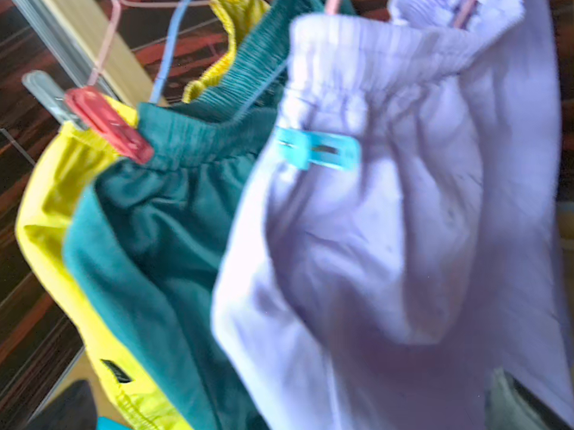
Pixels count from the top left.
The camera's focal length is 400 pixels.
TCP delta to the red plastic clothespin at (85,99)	left by 12.0 centimetres, up by 1.6 centimetres, forward by 16.8 centimetres
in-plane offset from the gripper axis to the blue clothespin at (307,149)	right by 1.0 centimetres, up by 2.0 centimetres
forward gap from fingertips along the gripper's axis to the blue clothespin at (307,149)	9.1 centimetres
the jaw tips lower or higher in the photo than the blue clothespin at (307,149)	lower
